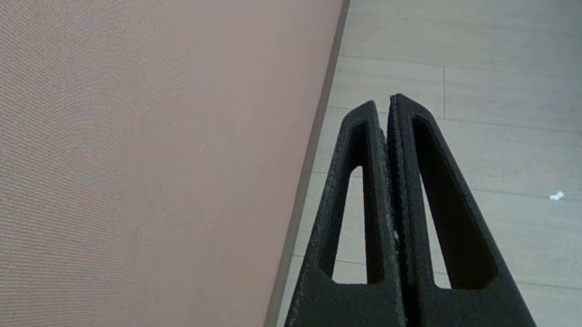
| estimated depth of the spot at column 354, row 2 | 150.4cm |
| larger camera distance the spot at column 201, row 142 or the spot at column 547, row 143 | The spot at column 547, row 143 |
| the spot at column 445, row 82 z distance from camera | 125.2cm |
